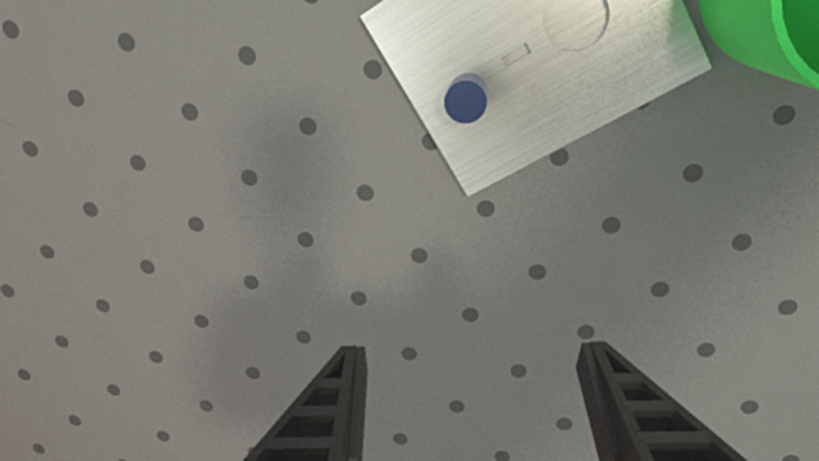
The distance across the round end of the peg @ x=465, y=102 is 19 mm.
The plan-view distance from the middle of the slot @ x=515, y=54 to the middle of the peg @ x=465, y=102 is 27 mm.
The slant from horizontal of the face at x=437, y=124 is 0°.
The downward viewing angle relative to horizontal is 66°.
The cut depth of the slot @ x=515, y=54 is 4 mm.
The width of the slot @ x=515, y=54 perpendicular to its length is 5 mm.
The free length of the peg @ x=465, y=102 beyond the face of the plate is 24 mm.
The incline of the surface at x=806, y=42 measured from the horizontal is 0°.
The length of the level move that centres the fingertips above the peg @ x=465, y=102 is 26 mm.
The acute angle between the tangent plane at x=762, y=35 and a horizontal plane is 90°.
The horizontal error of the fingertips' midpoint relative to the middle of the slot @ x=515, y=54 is 43 mm.
